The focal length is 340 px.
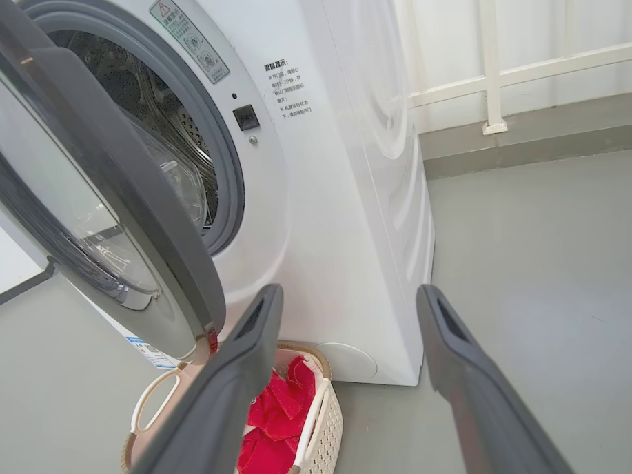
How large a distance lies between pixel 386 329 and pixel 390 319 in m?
0.02

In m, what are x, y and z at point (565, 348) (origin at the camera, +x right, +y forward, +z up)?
(0.428, 0.532, -0.191)

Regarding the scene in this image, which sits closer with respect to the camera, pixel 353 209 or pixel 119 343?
pixel 353 209

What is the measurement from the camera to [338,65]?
0.35 meters

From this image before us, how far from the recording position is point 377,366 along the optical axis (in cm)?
53.7

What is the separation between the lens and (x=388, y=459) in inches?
19.01

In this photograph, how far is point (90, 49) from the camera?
39.9cm

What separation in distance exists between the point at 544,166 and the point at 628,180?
0.23 metres

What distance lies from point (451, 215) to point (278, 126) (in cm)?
77.7

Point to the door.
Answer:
(125, 199)

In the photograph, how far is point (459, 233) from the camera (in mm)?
906

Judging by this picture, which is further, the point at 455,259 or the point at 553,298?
the point at 455,259

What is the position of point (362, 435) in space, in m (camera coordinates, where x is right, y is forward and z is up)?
(0.075, 0.528, -0.329)

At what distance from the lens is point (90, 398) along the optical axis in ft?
2.83

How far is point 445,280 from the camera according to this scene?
0.77 meters

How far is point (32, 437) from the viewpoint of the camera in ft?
2.67

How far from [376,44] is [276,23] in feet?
0.81

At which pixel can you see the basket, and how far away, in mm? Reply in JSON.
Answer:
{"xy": [325, 433], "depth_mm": 445}

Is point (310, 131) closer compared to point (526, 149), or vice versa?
point (310, 131)
